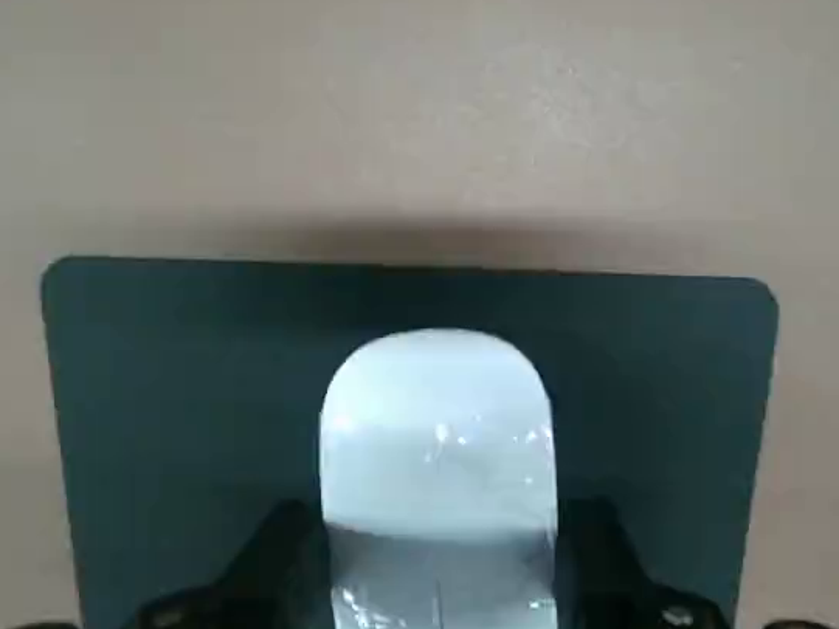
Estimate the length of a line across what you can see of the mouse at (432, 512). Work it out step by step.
True size ≈ 5.3 cm
Opposite edges: (323, 512), (557, 512)
Size in pixels = 557 - 323 = 234 px
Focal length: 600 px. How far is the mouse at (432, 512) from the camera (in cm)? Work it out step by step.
Distance = focal length × true size / size in pixels = 600 × 5.3 / 234 = 13.6 cm
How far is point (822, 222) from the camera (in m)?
0.169
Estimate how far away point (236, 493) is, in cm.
18.4
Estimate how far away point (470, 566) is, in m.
0.138
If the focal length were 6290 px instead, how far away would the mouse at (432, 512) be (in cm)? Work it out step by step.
Distance = focal length × true size / size in pixels = 6290 × 5.3 / 234 = 142.5 cm
